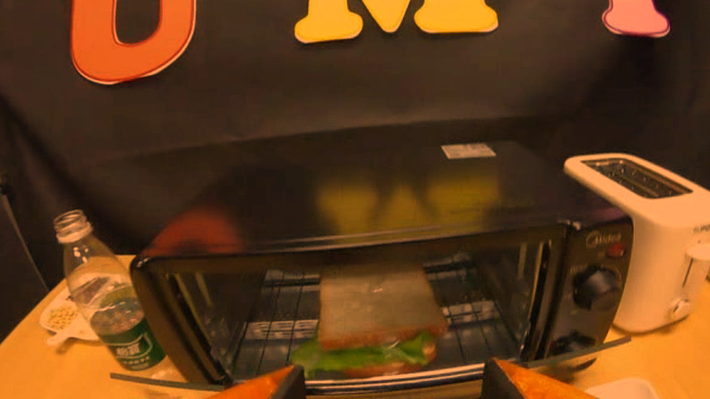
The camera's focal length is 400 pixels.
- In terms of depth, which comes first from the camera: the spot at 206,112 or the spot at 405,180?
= spot at 405,180
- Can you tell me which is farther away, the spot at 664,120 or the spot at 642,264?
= spot at 664,120
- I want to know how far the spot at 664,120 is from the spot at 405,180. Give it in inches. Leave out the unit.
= 24.2
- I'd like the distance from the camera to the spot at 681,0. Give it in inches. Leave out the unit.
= 17.8
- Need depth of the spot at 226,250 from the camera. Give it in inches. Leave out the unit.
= 8.2
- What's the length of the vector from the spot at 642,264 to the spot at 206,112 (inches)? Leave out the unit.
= 24.1
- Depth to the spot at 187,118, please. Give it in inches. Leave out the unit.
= 22.6
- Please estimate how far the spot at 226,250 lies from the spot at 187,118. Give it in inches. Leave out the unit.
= 17.8
